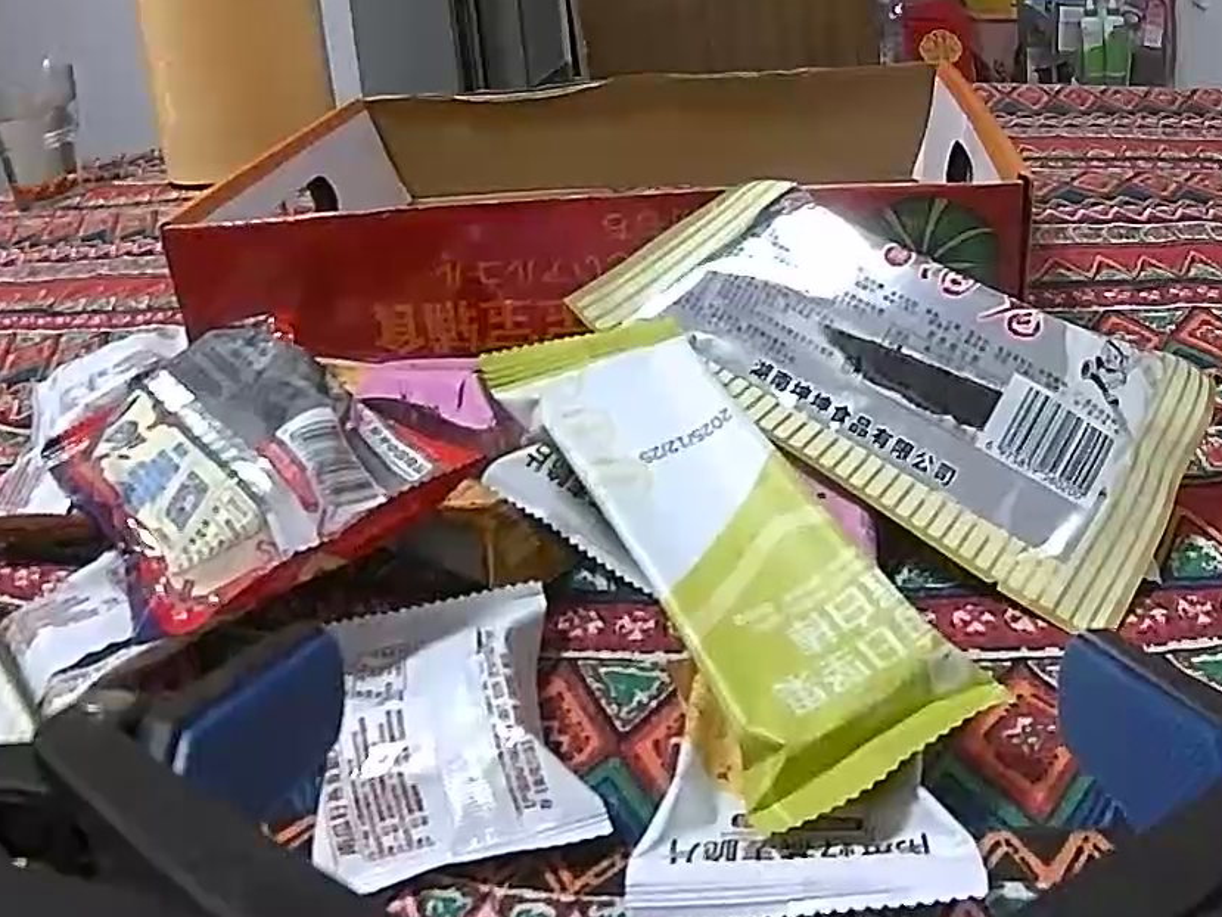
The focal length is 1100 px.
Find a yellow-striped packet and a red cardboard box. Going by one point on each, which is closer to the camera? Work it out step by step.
Yellow-striped packet: at (1025, 443), depth ≈ 27.7 cm
Red cardboard box: at (394, 229), depth ≈ 37.8 cm
Depths: 27.7 < 37.8
Answer: yellow-striped packet
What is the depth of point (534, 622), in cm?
25.8
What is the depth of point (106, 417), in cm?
29.7
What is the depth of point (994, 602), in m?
0.27
